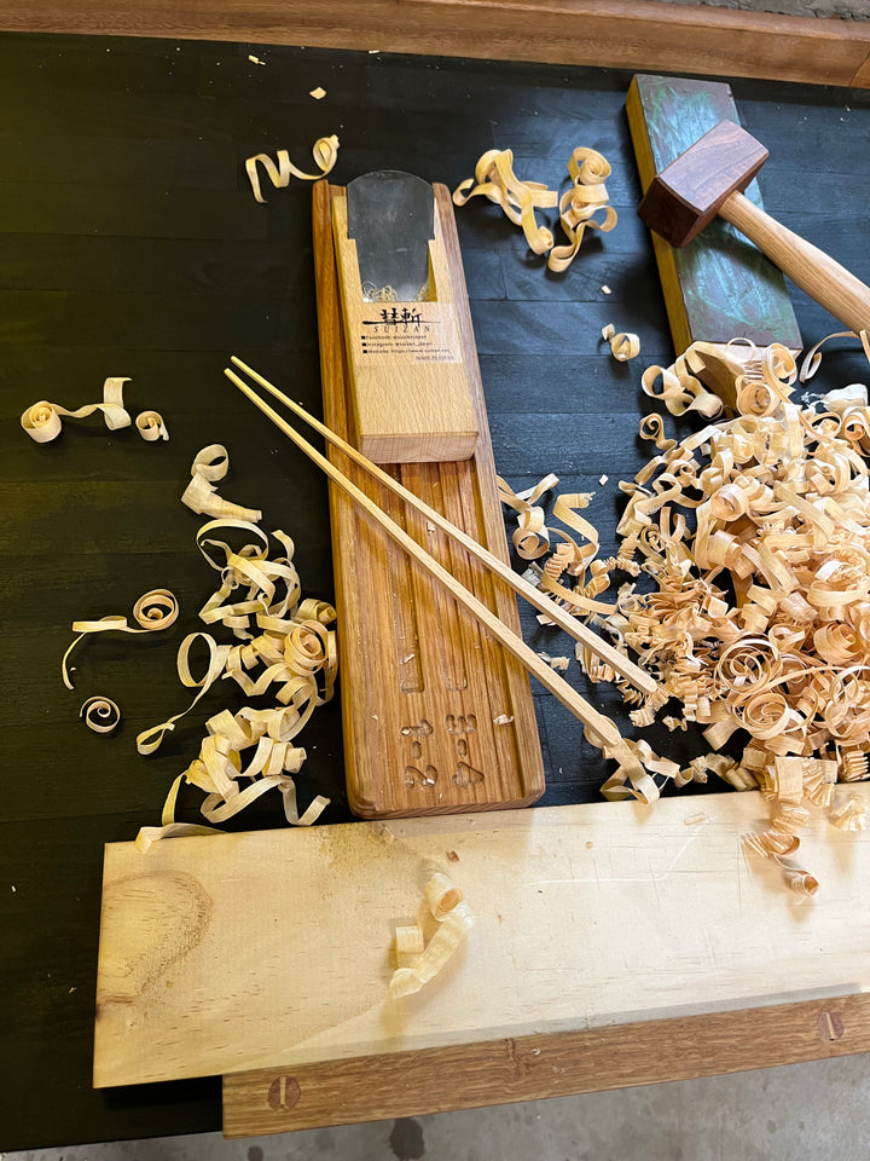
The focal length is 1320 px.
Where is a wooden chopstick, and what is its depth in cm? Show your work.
Pixel: (468, 543)
Endpoints: (232, 358), (656, 688)
Size in pixels = sqrt((656 - 232)^2 + (688 - 358)^2) = 537 px
Physical size: about 23.5 cm
Distance = focal length * physical size / size in pixels = 1320 * 23.5 / 537 = 57.8 cm
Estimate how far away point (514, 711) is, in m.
0.573
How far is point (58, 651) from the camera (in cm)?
60.2
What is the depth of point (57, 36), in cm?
73.7
